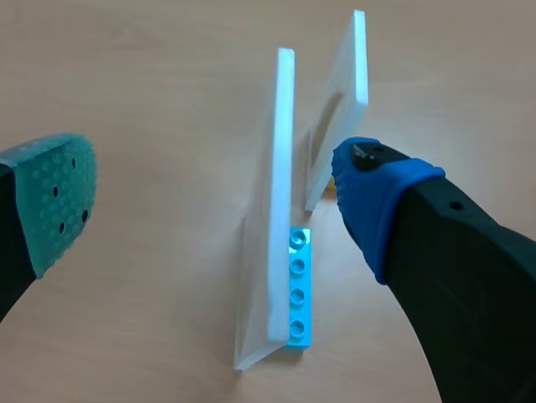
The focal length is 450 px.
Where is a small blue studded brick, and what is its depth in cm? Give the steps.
Position in the image: (300, 289)
Edges: (298, 347), (302, 228)
Size in pixels = √((302 − 298)² + (347 − 228)²) = 119 px
Real size ≈ 6.7 cm
Distance = focal length × real size ÷ size in pixels = 450 × 6.7 ÷ 119 = 25.3 cm
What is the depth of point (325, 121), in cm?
27.3
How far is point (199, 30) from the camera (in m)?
0.38
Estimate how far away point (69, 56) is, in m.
0.35
